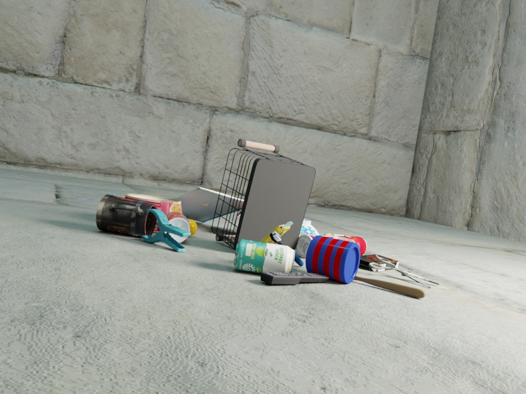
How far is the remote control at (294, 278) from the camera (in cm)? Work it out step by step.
Opposite edges: (260, 278), (329, 278)
Physical size parallel to the image plane ~ 11.5 cm
Size in the image = 329 - 260 = 69 px
Focal length ~ 500 px
Depth = focal length * physical size / size in the image = 500 * 11.5 / 69 = 83.3 cm
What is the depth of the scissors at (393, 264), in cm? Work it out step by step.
Opposite edges: (360, 259), (438, 283)
Physical size parallel to the image plane ~ 17.0 cm
Size in the image = sqrt((438 - 360)**2 + (283 - 259)**2) = 82 px
Depth = focal length * physical size / size in the image = 500 * 17.0 / 82 = 103.7 cm
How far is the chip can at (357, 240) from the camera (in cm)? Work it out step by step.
Opposite edges: (296, 246), (366, 242)
Physical size parallel to the image plane ~ 16.8 cm
Size in the image = sqrt((366 - 296)**2 + (246 - 242)**2) = 70 px
Depth = focal length * physical size / size in the image = 500 * 16.8 / 70 = 120.0 cm
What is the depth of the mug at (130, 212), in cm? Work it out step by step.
Opposite edges: (96, 210), (156, 223)
Physical size parallel to the image plane ~ 13.2 cm
Size in the image = sqrt((156 - 96)**2 + (223 - 210)**2) = 61 px
Depth = focal length * physical size / size in the image = 500 * 13.2 / 61 = 108.2 cm
